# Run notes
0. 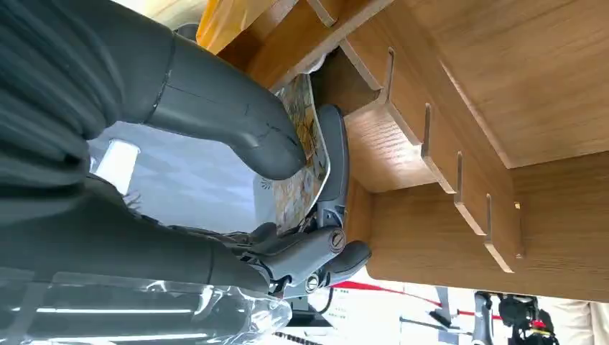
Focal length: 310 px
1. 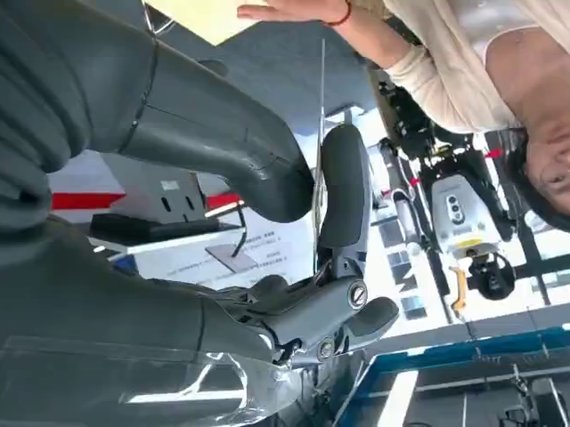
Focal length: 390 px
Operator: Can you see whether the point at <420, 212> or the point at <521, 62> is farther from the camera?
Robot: point at <420, 212>
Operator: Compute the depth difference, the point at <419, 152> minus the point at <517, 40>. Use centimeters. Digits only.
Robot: 126
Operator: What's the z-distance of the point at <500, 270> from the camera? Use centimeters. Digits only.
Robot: 167
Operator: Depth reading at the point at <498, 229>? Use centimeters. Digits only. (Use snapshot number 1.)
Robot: 157
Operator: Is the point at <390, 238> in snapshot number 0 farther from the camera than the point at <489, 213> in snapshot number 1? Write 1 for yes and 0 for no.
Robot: 0
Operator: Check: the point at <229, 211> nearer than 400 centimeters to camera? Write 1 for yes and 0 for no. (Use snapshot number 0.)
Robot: 1
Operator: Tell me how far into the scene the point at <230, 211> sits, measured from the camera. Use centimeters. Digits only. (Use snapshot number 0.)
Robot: 296
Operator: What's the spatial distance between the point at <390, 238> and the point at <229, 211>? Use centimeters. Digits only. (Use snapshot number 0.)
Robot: 283
